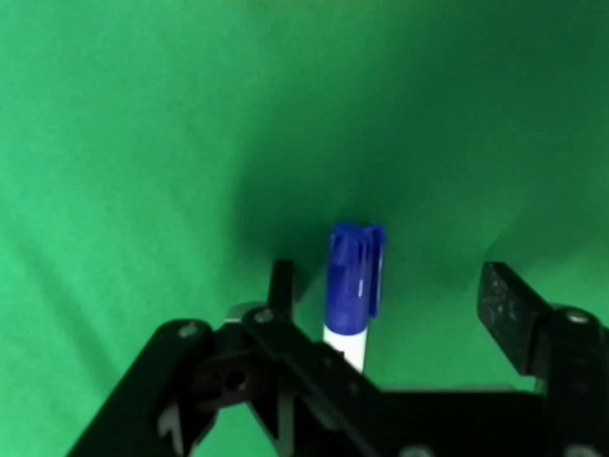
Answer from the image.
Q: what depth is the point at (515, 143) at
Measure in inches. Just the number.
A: 5.9
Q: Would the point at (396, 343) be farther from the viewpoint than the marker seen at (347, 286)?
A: yes
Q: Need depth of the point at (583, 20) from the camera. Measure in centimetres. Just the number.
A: 13.3
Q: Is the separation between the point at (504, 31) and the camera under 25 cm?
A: yes
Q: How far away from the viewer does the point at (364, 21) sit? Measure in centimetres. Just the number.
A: 13.1
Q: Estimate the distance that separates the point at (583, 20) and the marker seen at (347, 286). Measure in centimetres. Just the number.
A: 10.5
